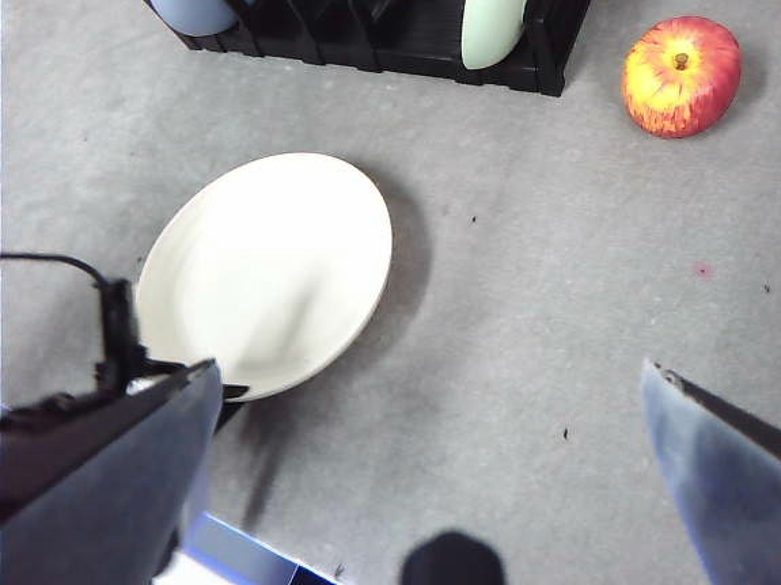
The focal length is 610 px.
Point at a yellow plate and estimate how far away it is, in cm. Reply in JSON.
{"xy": [264, 266], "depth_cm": 48.7}
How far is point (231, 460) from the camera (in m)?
0.429
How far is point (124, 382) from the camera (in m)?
0.354
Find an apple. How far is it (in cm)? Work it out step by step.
Location: (683, 76)
Edge pixels: (681, 16), (681, 137)
Apparent span = 137 - 16 = 121 px
True span ~ 7.4 cm
Depth = focal length * true span / apparent span = 610 * 7.4 / 121 = 37.3 cm
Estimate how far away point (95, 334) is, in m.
0.516
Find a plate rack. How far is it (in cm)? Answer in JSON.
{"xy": [420, 37], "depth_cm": 52.7}
